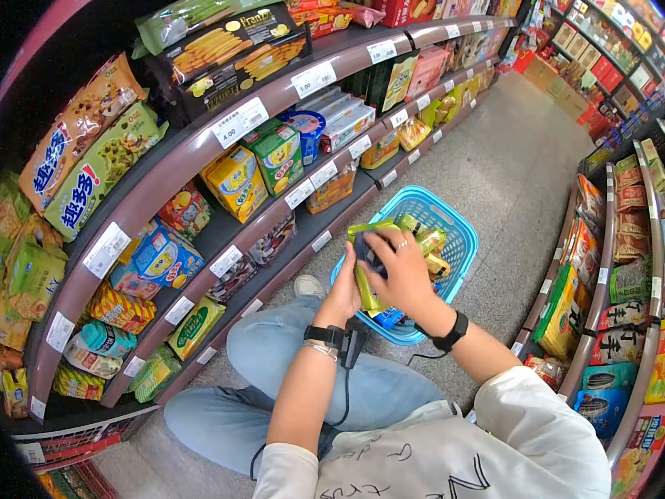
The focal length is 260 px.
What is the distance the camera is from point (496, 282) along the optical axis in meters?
0.945

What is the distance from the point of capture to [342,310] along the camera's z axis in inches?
15.89

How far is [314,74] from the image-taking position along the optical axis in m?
0.324

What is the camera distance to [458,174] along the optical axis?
1.128 meters

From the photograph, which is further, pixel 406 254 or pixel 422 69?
pixel 422 69

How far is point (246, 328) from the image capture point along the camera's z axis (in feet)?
1.402

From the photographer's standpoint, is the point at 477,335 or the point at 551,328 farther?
the point at 551,328

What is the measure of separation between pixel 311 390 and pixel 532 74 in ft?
10.753

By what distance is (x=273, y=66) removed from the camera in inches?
10.83

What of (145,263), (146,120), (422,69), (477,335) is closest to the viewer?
(146,120)

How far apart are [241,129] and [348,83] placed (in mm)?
479

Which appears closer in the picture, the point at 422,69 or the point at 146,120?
the point at 146,120

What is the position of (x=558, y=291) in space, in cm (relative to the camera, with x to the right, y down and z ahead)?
(92.3, 17.5, 73.8)

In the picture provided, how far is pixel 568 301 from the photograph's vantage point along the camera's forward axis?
2.295ft

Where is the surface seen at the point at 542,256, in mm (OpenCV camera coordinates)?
(1091, 35, 1012)

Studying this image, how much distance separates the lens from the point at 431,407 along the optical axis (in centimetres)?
38.2

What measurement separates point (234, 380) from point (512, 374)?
2.865ft

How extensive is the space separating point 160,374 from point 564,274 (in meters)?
1.601

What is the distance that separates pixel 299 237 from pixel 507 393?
730 mm

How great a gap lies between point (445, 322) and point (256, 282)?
607mm

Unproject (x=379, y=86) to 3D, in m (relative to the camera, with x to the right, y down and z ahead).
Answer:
(0.115, -0.430, 0.570)

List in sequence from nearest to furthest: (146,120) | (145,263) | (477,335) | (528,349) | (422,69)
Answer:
(146,120) < (477,335) < (145,263) < (422,69) < (528,349)

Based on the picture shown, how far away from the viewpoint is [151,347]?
1.605ft
